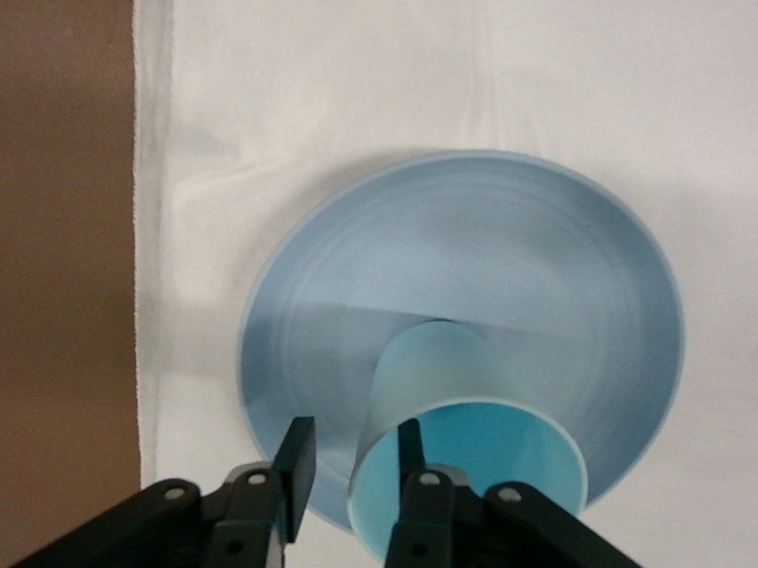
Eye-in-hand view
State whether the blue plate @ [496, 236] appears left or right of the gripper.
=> Right.
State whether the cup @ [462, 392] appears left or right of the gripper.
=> Right.
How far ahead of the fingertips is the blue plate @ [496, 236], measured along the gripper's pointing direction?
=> 47 millimetres.
